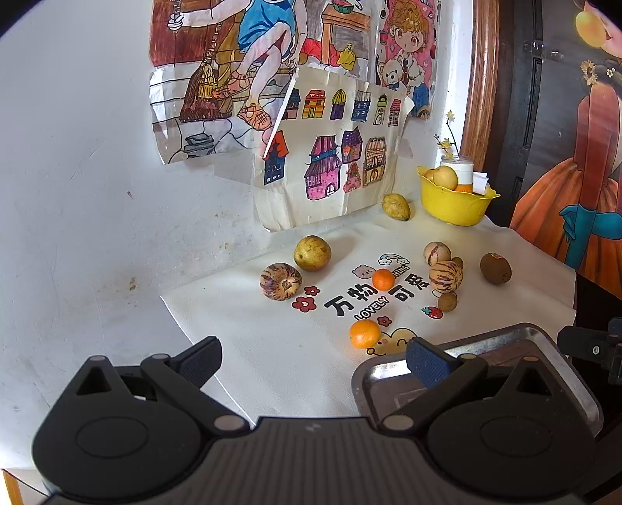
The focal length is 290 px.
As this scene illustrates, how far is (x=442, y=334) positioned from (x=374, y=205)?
14.15 inches

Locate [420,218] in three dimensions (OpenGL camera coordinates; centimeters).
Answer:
(25.7, 12.6, -66.1)

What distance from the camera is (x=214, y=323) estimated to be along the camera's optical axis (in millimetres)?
339

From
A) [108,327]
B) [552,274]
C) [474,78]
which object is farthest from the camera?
[474,78]

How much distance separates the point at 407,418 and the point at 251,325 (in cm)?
30.0

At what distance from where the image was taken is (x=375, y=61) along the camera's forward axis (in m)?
0.430

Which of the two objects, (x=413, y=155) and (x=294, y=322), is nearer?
(x=294, y=322)

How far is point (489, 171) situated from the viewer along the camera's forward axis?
78.5 cm

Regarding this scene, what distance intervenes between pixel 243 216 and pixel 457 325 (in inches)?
13.70

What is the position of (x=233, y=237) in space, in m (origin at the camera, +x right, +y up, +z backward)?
(-0.122, 0.049, -0.423)

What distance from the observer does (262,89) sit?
33.3cm

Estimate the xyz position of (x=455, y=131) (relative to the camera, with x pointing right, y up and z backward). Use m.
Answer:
(0.394, 0.384, -0.665)

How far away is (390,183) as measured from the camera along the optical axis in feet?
2.095

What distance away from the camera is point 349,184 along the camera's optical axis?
52.6 centimetres

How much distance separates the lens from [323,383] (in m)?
0.281

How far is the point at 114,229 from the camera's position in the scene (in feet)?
0.949

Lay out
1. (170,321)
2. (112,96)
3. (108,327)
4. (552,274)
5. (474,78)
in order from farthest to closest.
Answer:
(474,78)
(552,274)
(170,321)
(108,327)
(112,96)

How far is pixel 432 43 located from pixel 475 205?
42.1 centimetres

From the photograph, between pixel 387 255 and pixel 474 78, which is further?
pixel 474 78

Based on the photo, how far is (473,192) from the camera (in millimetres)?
640

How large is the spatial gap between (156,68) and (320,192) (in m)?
0.337

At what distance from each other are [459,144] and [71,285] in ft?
2.944
